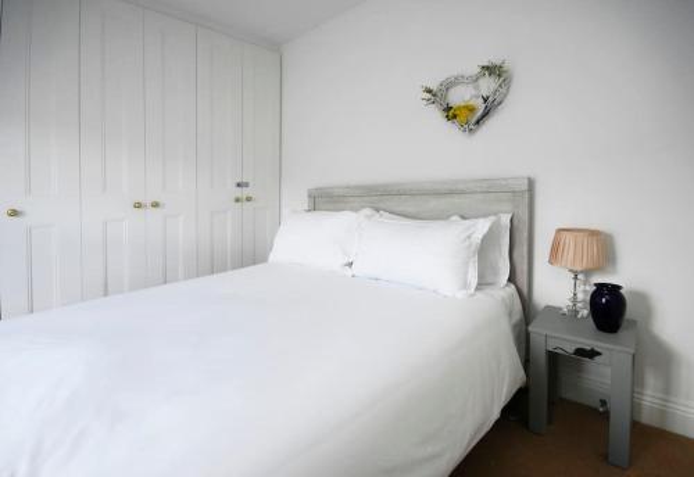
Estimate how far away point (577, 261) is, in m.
1.57
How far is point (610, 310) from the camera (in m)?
1.46
